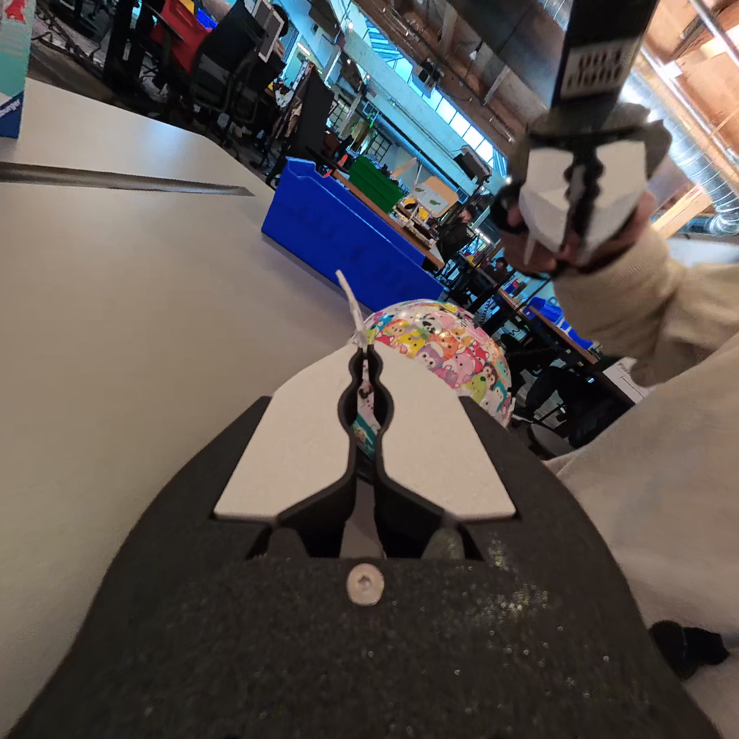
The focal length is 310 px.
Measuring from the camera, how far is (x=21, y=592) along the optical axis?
9.9 cm

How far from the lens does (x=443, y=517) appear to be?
6.3 centimetres

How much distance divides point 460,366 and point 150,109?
3477 mm

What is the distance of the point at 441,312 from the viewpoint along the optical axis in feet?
0.645

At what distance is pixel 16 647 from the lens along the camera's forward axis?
0.091 m

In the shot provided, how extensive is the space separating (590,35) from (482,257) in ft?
13.292

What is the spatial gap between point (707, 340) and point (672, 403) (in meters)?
0.092

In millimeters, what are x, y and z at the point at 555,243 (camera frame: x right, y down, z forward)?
(104, -71, 174)

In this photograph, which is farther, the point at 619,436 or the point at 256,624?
the point at 619,436

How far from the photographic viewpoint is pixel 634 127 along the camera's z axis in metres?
0.200

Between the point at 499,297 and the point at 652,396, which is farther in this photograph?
the point at 499,297

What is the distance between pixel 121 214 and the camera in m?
0.271

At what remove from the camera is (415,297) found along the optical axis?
495mm

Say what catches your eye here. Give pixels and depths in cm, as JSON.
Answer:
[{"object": "blue bin", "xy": [340, 232], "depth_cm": 44.4}, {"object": "colourful puzzle ball", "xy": [448, 348], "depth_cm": 17.9}, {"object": "box", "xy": [12, 68], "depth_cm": 22.5}]

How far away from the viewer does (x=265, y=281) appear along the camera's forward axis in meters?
0.353

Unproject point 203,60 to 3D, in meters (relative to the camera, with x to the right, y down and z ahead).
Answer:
(-1.103, -2.048, 2.053)

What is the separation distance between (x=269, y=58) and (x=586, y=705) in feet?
12.807

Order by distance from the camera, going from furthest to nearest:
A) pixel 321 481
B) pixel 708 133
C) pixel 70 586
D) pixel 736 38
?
1. pixel 708 133
2. pixel 736 38
3. pixel 70 586
4. pixel 321 481
